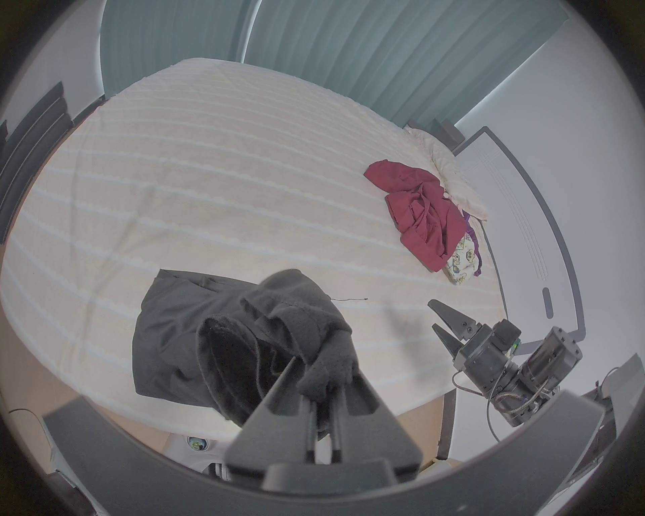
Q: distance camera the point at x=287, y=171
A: Approximately 38.2 cm.
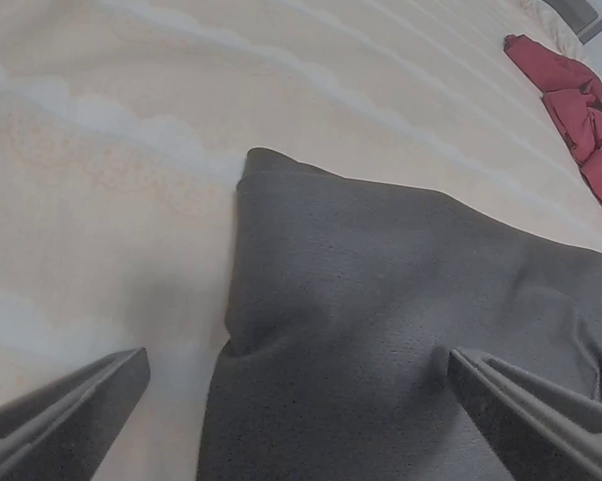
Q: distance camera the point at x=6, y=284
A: Approximately 7.4 cm.
